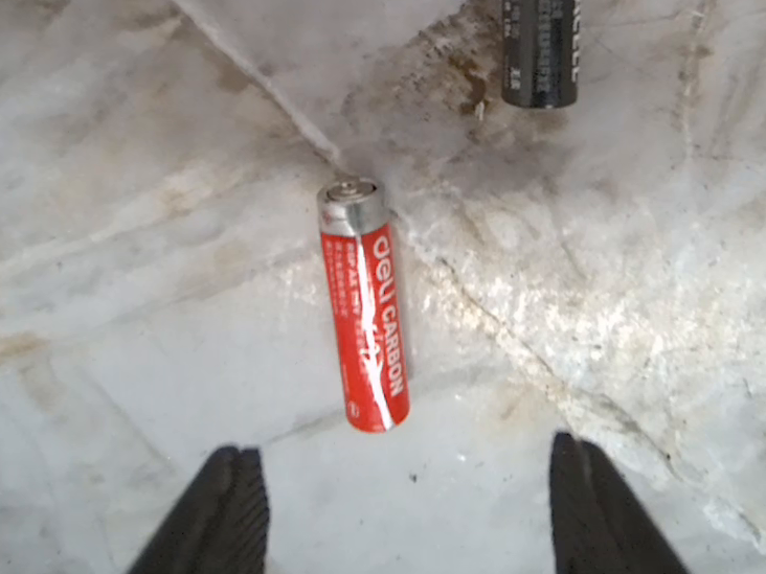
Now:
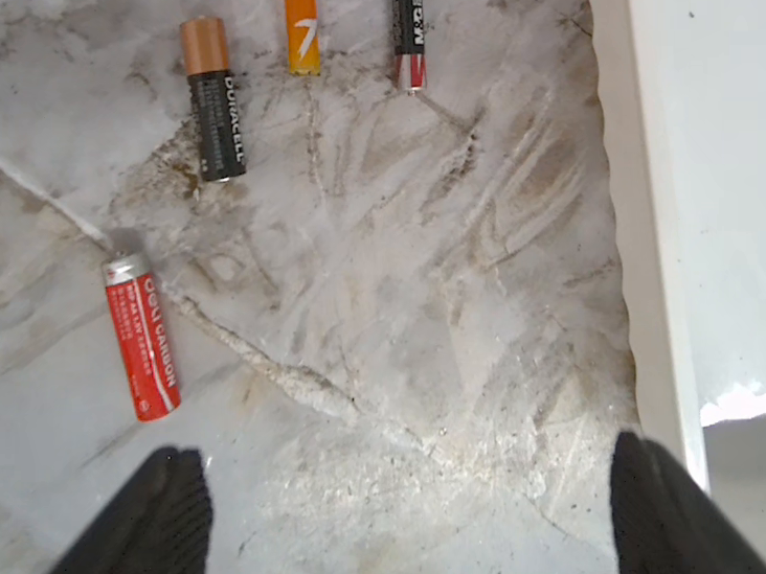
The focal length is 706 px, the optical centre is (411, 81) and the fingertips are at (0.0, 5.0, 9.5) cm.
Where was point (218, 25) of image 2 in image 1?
out of view
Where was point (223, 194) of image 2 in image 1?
[524, 121]
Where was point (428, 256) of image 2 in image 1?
out of view
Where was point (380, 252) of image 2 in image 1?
[765, 260]
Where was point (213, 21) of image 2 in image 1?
out of view
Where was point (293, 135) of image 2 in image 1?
[659, 44]
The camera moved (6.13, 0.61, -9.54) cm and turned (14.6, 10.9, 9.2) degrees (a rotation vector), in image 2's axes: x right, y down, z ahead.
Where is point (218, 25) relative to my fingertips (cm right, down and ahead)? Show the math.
In image 1: out of view, so can't triangulate
Estimated depth ≈ 22.6 cm
Right of the camera = (x - centre x) * depth / focal length = (218 - 411) * 22.6 / 706 = -6.2 cm
Down from the camera = (y - centre y) * depth / focal length = (25 - 81) * 22.6 / 706 = -1.8 cm
From the fingertips = (right, down, depth) - fingertips = (-6.2, -1.8, 22.6) - (0.0, 5.0, 9.5) = (-6.2, -6.8, 13.1) cm
Is that point where the fingertips would close? no
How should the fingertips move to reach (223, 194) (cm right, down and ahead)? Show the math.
In image 1: (524, 121)
Lens distortion: small
Without the rotation = (524, 121) rotated by (-14.6, -10.9, -9.2) degrees = (411, 297)
Shift in x = 411 - 223 = 188 px
Pixels from centre = 411 - 411 = 0 px
Depth = (focal length * move right - pixels from centre * move ahead) / shift = (706 * 6.13 - 0 * (-9.54)) / 188 = (4327.78 - 0) / 188 = 4327.78 / 188 = 23.0 cm
Right of the camera ≈ -6.1 cm
Down from the camera ≈ 3.5 cm
From the fingertips = (right, down, depth) - fingertips = (-6.1, 3.5, 23.0) - (0.0, 5.0, 9.5) = (-6.1, -1.5, 13.5) cm
Is that point where the fingertips would close? no
